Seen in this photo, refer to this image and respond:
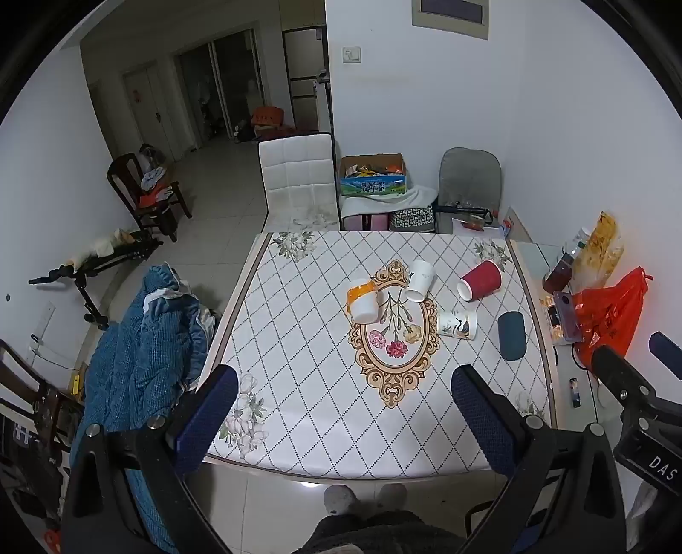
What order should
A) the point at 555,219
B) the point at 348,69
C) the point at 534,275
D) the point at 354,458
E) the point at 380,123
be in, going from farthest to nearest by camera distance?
the point at 380,123, the point at 348,69, the point at 555,219, the point at 534,275, the point at 354,458

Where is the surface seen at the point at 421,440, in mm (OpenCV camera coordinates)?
(143, 274, 400)

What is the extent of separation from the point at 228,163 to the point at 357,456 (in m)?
3.36

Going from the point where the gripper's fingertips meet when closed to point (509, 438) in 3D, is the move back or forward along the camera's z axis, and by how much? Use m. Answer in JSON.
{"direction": "back", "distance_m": 0.069}

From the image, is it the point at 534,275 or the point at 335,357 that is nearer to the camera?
the point at 335,357

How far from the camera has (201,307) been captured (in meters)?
1.00

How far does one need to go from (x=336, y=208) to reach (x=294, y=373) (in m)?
0.99

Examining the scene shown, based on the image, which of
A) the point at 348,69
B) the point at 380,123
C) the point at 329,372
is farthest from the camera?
the point at 380,123

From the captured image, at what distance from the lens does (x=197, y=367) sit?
2.851 feet

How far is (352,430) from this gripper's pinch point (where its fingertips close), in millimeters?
368

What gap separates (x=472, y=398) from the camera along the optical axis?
93mm

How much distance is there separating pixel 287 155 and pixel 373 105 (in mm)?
479

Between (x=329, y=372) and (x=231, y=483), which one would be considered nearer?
(x=329, y=372)

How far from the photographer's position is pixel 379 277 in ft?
2.11

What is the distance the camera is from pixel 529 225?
94.3 cm

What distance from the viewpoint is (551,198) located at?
737 millimetres

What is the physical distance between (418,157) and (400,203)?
303mm

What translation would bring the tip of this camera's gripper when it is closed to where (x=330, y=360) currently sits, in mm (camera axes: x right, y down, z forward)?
(-24, 111, 387)

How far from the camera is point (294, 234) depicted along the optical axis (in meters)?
0.77

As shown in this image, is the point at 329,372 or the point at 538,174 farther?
the point at 538,174

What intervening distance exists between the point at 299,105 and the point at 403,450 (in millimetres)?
3906

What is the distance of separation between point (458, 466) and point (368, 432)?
0.18 metres

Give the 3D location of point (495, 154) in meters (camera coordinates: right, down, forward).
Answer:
(0.808, -0.705, 1.069)

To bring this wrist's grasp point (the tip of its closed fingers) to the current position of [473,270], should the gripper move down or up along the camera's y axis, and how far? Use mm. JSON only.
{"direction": "up", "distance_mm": 77}

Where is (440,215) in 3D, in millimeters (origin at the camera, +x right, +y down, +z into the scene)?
(504, -377, 1246)

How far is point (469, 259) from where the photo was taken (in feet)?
2.19

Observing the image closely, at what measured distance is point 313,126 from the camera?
3207 millimetres
